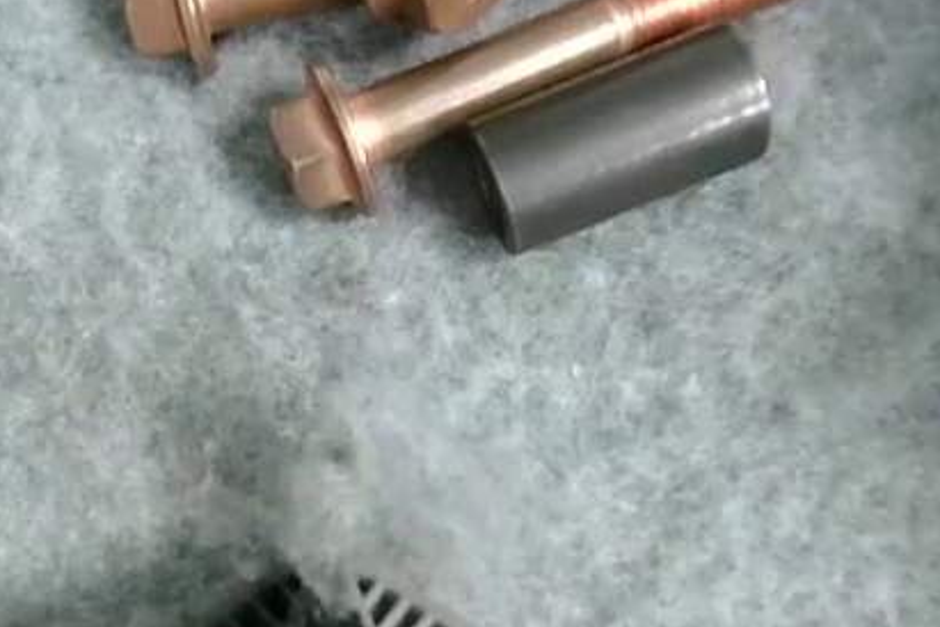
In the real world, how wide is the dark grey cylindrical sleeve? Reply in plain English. Around 1.7 centimetres, I'd say.
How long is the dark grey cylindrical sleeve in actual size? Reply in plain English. It comes to about 3.6 centimetres.
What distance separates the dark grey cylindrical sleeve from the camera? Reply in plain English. 12.6 centimetres or so.
